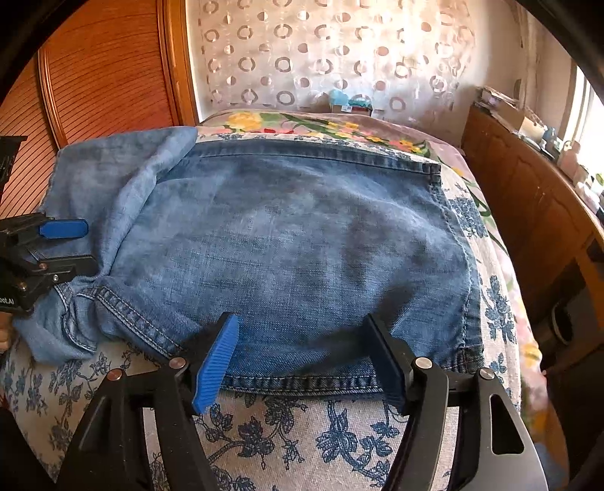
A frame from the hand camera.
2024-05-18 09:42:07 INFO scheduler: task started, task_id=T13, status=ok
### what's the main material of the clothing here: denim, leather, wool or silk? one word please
denim

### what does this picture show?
a robot gripper is in front of a piece of blue denim clothing laid out on a floral cloth, with wooden furniture around the room.

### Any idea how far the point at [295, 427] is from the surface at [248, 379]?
3.8 cm

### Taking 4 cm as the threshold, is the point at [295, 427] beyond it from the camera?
yep

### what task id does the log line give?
the task id is T13.

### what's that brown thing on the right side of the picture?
a wooden cabinet

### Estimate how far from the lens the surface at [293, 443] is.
9.6 cm

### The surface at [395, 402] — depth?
6.6 cm

